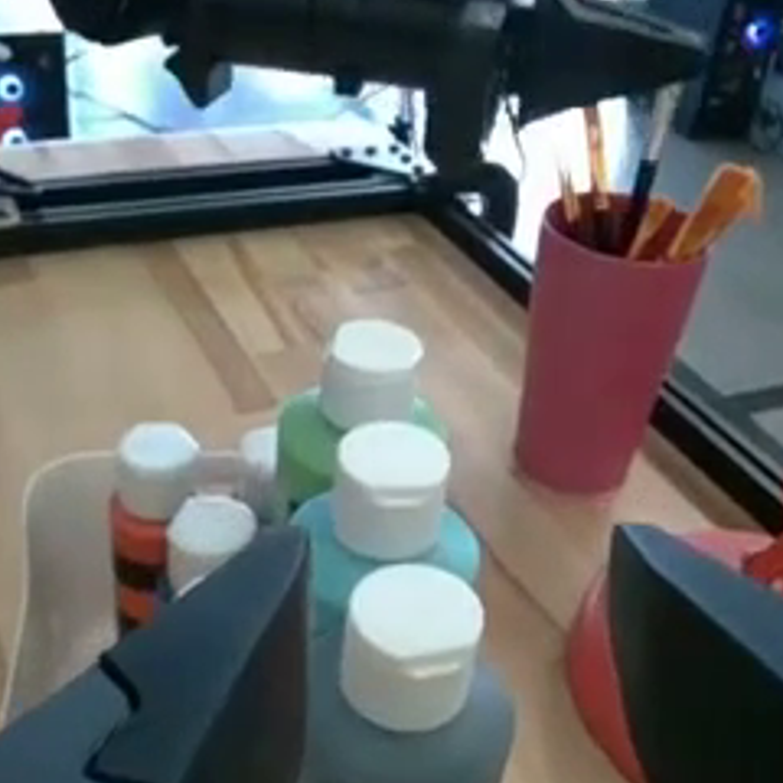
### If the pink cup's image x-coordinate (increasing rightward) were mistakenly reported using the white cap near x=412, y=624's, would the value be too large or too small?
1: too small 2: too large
1

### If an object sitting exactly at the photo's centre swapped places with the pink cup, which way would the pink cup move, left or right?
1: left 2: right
1

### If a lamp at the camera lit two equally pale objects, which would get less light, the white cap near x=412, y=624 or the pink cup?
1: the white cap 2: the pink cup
2

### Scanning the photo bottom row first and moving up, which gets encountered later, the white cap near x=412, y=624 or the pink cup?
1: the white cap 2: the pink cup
2

